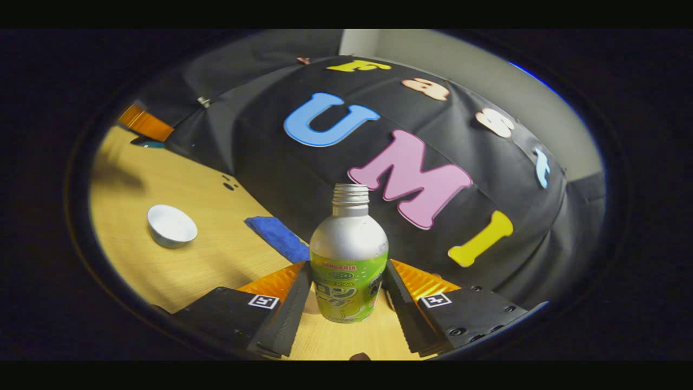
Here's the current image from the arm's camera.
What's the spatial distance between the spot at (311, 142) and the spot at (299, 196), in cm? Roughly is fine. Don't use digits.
twenty-two centimetres
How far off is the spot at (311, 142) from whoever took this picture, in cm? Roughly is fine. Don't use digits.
fifty-six centimetres
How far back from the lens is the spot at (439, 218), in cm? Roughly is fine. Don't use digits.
fifty-three centimetres
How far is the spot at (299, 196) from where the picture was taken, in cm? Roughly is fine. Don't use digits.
fifty-nine centimetres
